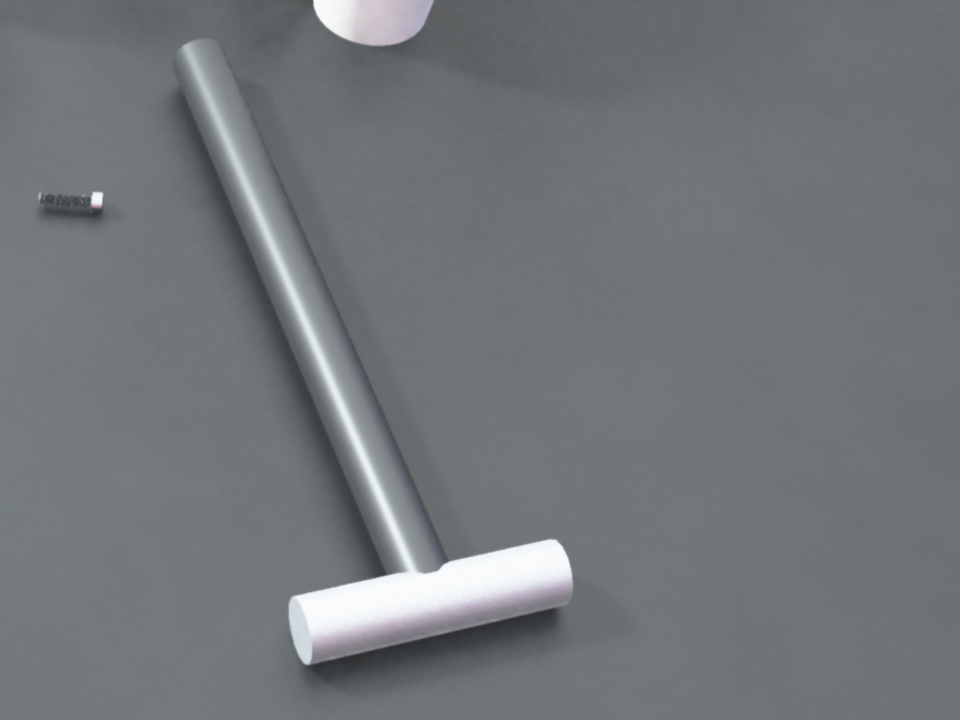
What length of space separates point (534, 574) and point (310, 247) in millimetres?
192

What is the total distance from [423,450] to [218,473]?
88mm

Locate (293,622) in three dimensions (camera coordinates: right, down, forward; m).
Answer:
(-0.073, 0.102, 1.007)

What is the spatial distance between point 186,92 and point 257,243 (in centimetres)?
9.9

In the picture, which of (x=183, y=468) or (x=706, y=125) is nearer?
(x=183, y=468)

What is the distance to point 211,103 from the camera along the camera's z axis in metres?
1.16

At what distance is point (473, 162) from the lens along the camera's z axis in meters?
1.20

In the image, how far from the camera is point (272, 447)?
42.22 inches

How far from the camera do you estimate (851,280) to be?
1189 millimetres

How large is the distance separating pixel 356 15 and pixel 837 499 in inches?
12.90

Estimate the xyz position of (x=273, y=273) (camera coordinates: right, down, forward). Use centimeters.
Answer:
(-8.8, -3.7, 110.7)

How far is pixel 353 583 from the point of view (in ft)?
3.32

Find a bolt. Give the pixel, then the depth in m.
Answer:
(74,200), 1.134 m

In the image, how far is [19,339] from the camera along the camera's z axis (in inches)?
42.80

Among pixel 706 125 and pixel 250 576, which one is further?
pixel 706 125

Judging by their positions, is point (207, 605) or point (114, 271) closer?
point (207, 605)

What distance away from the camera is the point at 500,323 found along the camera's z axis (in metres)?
1.14

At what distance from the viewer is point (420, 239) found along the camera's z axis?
1.16 metres
